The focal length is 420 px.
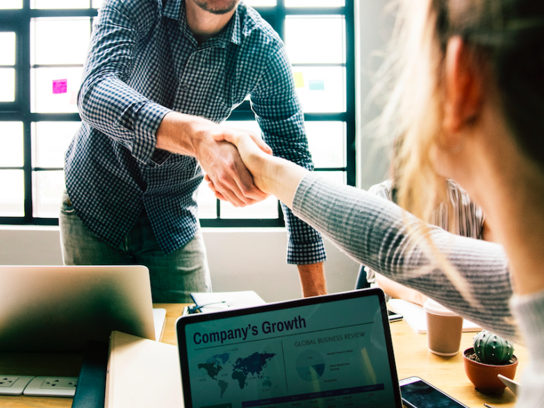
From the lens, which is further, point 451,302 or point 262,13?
point 262,13

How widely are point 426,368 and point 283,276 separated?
82.0 inches

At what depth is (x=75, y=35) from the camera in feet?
10.6

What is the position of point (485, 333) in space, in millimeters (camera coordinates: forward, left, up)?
(786, -413, -249)

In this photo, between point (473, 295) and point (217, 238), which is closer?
point (473, 295)

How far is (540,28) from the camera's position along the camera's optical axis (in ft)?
0.84

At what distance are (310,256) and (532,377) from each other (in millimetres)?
992

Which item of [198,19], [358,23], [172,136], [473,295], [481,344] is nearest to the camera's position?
[473,295]

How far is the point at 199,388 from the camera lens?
609 millimetres

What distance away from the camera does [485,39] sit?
284 millimetres

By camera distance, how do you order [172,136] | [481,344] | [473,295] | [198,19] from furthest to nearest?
[198,19] → [172,136] → [481,344] → [473,295]

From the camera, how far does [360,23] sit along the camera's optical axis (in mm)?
2877

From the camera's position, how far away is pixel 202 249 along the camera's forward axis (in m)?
1.61

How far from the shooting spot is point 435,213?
179cm

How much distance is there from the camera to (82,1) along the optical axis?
10.4 feet

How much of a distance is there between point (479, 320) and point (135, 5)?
4.19 ft

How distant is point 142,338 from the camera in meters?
0.90

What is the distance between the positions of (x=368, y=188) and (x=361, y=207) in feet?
7.49

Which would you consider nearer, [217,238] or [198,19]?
[198,19]

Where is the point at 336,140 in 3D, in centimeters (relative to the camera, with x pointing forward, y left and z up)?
(314, -49, 49)

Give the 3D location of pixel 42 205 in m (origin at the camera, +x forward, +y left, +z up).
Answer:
(3.31, 1.76, -0.01)

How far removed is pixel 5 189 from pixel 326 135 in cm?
252

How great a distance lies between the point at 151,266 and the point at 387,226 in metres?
1.03
